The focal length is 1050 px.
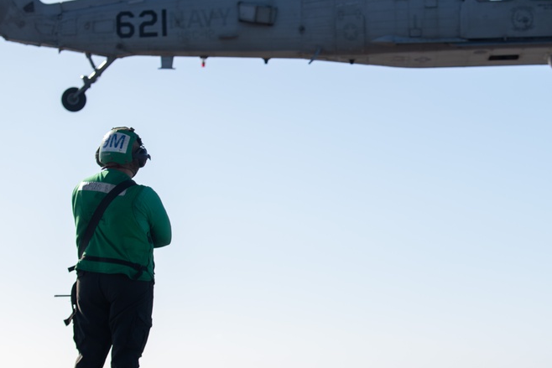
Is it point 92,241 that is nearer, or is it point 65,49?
point 92,241

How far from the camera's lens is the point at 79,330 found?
23.3 feet

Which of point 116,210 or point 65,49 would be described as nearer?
point 116,210

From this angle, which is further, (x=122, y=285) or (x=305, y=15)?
(x=305, y=15)

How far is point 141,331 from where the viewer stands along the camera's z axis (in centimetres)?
689

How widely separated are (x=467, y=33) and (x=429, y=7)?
2.84 feet

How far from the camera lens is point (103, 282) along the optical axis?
22.6 feet

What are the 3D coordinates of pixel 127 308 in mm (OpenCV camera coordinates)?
(-965, 810, 6846)

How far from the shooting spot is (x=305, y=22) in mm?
19991

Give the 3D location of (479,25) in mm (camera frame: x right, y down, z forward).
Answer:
(3804, -2966, 19518)

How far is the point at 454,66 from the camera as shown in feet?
68.1

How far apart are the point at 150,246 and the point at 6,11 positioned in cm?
1528

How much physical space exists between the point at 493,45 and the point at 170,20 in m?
6.11

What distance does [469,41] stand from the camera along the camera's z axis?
19587mm

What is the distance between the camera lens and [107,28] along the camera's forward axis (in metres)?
20.0

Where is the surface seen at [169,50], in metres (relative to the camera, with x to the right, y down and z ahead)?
(-2.02, -2.55, 20.09)

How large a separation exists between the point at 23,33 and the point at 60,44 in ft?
3.03

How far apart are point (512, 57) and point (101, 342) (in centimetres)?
1469

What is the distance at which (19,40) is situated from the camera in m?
20.8

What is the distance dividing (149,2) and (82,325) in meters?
13.8

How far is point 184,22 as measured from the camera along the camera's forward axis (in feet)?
65.5
